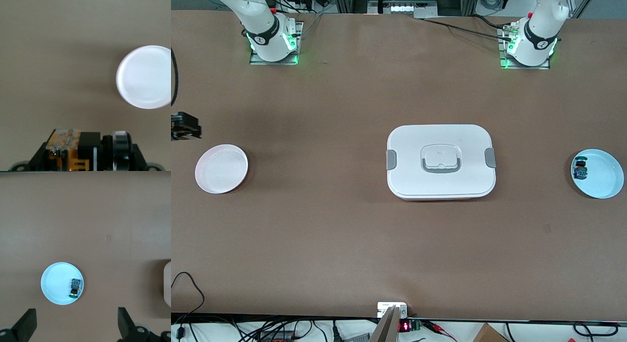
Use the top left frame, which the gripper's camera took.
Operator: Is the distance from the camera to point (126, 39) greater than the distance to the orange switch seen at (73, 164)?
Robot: Yes.
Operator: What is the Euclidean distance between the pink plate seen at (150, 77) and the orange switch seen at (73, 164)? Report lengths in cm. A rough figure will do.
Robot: 42 cm.
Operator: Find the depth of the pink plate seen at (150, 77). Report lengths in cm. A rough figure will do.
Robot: 49 cm.
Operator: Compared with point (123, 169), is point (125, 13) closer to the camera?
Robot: No.
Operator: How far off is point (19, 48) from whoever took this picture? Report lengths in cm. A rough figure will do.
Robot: 52 cm.
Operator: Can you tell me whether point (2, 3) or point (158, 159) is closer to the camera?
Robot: Point (2, 3).
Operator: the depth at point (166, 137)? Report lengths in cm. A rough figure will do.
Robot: 55 cm.
